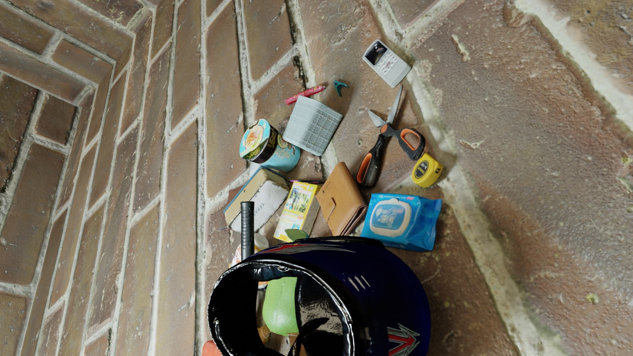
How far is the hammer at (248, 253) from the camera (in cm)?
99.9
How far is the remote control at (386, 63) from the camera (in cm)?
100.5
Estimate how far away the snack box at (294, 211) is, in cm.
101.7
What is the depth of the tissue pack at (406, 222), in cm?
79.5
